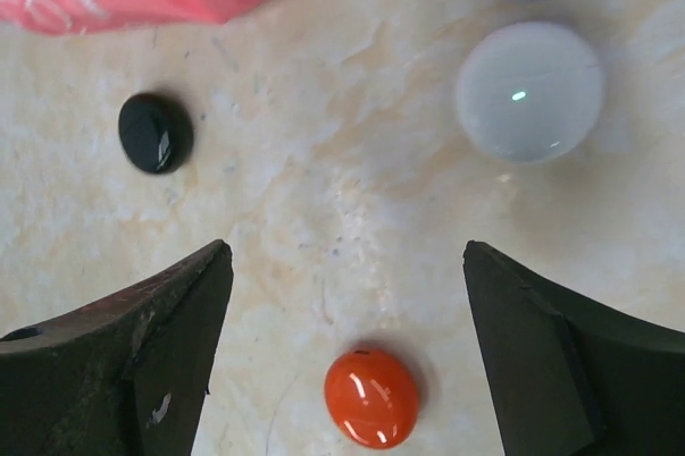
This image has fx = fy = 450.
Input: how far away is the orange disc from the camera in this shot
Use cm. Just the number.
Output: 20.7
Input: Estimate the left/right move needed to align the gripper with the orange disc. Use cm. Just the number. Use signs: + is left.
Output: -0.8
